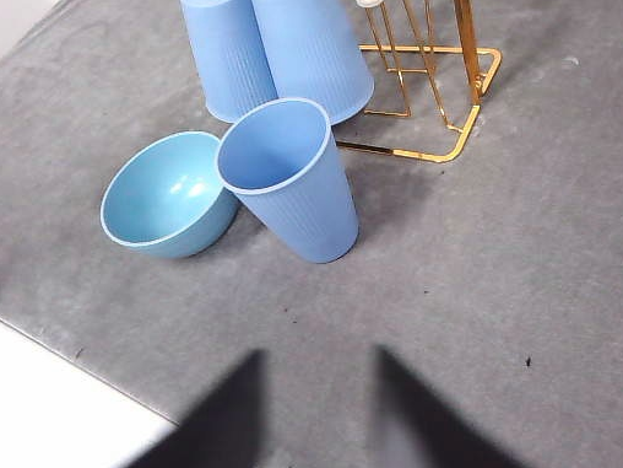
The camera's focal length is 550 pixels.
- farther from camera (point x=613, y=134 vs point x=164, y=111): point x=164, y=111
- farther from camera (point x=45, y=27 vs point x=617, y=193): point x=45, y=27
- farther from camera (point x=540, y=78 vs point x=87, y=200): point x=87, y=200
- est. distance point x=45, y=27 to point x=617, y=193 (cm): 85.3
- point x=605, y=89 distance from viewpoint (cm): 42.3
